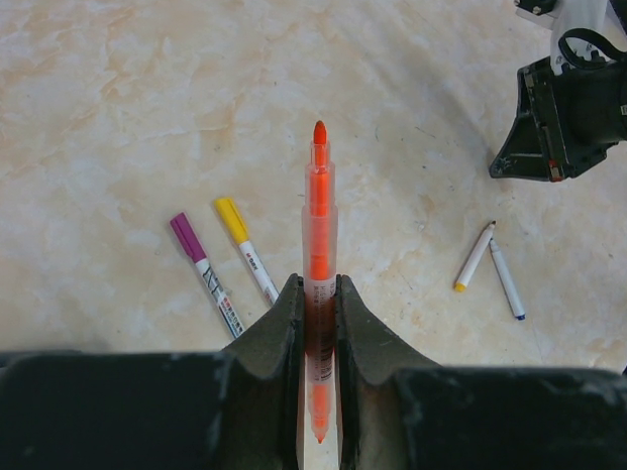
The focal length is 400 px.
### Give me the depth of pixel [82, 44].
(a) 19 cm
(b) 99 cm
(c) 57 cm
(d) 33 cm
d

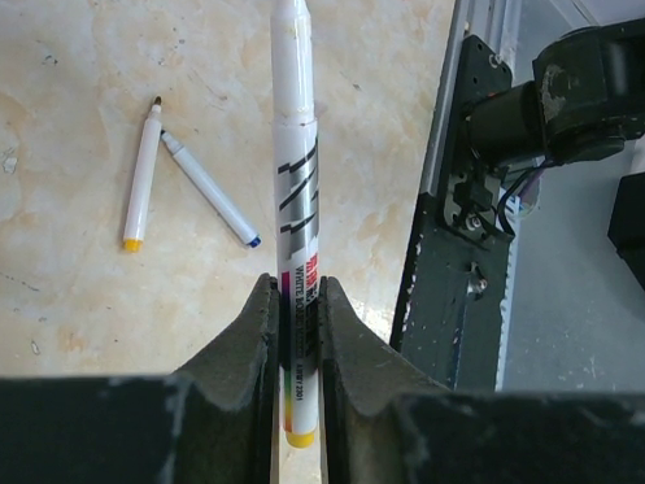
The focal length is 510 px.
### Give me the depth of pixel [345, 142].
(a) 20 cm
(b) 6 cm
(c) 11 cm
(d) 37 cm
d

